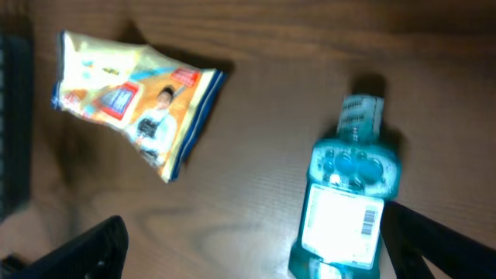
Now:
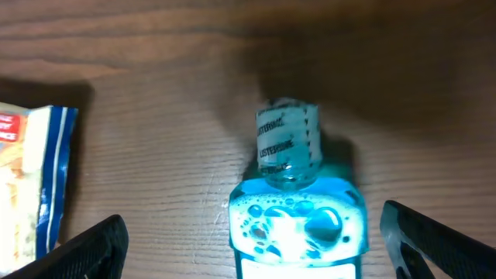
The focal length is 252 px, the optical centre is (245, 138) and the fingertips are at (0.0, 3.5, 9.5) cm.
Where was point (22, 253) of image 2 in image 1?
[171, 155]
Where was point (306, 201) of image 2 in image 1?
[363, 152]
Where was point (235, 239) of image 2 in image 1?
[311, 169]
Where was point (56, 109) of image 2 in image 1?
[217, 71]
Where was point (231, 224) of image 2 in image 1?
[312, 158]
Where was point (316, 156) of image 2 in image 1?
[376, 130]
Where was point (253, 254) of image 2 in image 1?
[321, 181]
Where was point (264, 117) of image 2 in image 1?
[349, 99]
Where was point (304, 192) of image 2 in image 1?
[365, 148]
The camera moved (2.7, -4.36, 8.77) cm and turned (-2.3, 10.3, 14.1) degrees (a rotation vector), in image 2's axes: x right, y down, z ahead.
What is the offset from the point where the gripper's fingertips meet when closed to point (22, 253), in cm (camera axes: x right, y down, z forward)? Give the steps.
Same point in image 1: (171, 155)
Lens distortion: small
With the camera's turn undone = (171, 155) rotated by (2.3, -10.3, -14.1) degrees = (125, 170)
Disparity in x = 125 − 22 = 103 px
Pixels from centre = 125 − 245 = -120 px
Depth = (focal length × move right − pixels from centre × move ahead) / disparity = (252 × 2.7 − (-120) × 8.77) / 103 = (680.4 − (-1052.4)) / 103 = 1732.8 / 103 = 16.8 cm
Right of the camera ≈ -15.1 cm
Down from the camera ≈ 7.7 cm
From the fingertips = (right, down, depth) − fingertips = (-15.1, 7.7, 16.8) − (0.0, 3.5, 9.5) = (-15.1, 4.2, 7.3) cm
If I closed now, would that point be between the fingertips? no
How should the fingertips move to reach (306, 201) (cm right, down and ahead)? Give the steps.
Same point in image 1: (363, 152)
Lens distortion: small
With the camera's turn undone = (363, 152) rotated by (2.3, -10.3, -14.1) degrees = (311, 119)
Disparity in y = 119 − 201 = -82 px
Pixels from centre = 119 − 138 = -19 px
Depth = (focal length × move down − pixels from centre × move ahead) / disparity = (252 × (-4.36) − (-19) × 8.77) / (-82) = (-1098.72 − (-166.63)) / (-82) = -932.09 / (-82) = 11.4 cm
Right of the camera = (x − centre x) × depth / focal length = (306 − 245) × 11.4 / 252 = 2.8 cm
Down from the camera = (y − centre y) × depth / focal length = (201 − 138) × 11.4 / 252 = 2.9 cm
From the fingertips = (right, down, depth) − fingertips = (2.8, 2.9, 11.4) − (0.0, 3.5, 9.5) = (2.8, -0.6, 1.9) cm
If I closed now, would that point be between the fingertips? no
